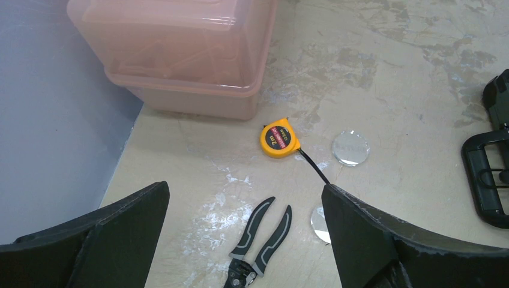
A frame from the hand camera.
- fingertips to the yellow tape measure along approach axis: 19.3 cm
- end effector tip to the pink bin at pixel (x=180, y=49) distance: 20.7 cm
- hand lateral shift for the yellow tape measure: Right: 4.2 cm
